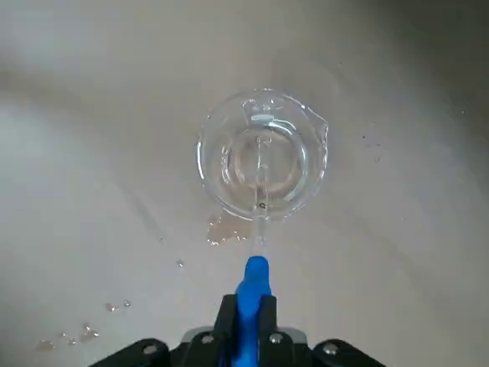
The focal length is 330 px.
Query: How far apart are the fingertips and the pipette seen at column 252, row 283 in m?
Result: 0.014 metres
